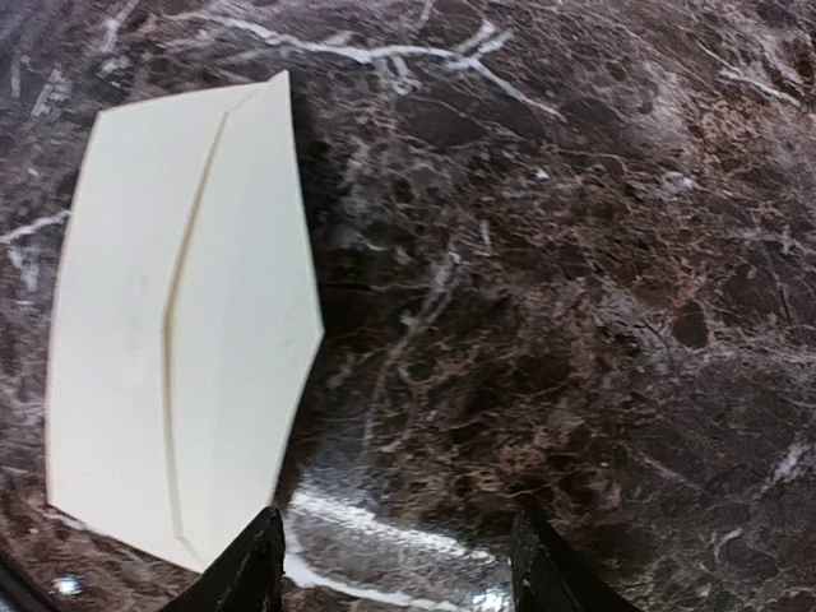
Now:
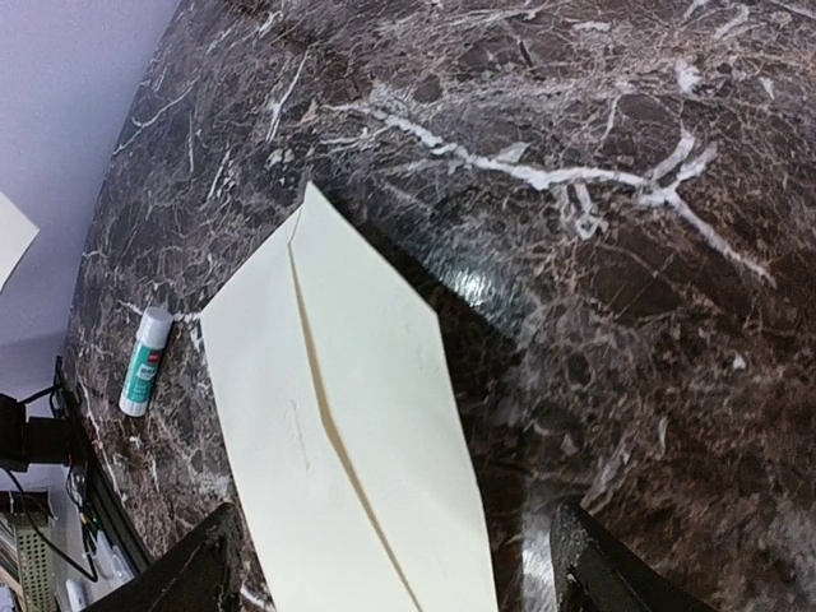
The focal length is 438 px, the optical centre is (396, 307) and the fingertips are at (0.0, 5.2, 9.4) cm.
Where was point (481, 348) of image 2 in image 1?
[312, 187]
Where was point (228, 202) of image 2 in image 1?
[57, 114]
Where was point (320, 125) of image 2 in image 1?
[158, 32]
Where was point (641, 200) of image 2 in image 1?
[449, 66]
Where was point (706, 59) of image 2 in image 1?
out of view
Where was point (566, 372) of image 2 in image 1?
[392, 195]
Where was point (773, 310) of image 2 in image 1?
[565, 137]
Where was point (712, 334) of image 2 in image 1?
[515, 155]
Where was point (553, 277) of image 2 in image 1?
[375, 123]
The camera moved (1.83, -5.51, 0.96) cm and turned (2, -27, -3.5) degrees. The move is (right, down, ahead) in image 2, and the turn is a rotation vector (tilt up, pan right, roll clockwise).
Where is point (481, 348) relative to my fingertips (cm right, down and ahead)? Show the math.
Same point in image 1: (312, 187)
Lens distortion: small
With the camera's turn undone = (312, 187) rotated by (-2, 27, 3.5) degrees = (530, 202)
Parallax in y = 202 − 348 = -146 px
Pixels from centre = 202 − 307 = -105 px
Depth = (focal length × move down − pixels from centre × move ahead) ÷ parallax = (438 × (-5.51) − (-105) × 0.96) ÷ (-146) = (-2413.38 − (-100.8)) ÷ (-146) = -2312.58 ÷ (-146) = 15.8 cm
Right of the camera = (x − centre x) × depth ÷ focal length = (481 − 396) × 15.8 ÷ 438 = 3.1 cm
Down from the camera = (y − centre y) × depth ÷ focal length = (348 − 307) × 15.8 ÷ 438 = 1.5 cm
From the fingertips = (right, down, depth) − fingertips = (3.1, 1.5, 15.8) − (0.0, 5.2, 9.4) = (3.1, -3.7, 6.4) cm
Between the fingers? no
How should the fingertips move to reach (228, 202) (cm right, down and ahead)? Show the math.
Same point in image 1: (57, 114)
Lens distortion: too large to triangulate
Depth ≈ 27.7 cm
Right of the camera ≈ -11.4 cm
Down from the camera ≈ -7.1 cm
From the fingertips = (right, down, depth) − fingertips = (-11.4, -7.1, 27.7) − (0.0, 5.2, 9.4) = (-11.4, -12.3, 18.3) cm
Between the fingers? no
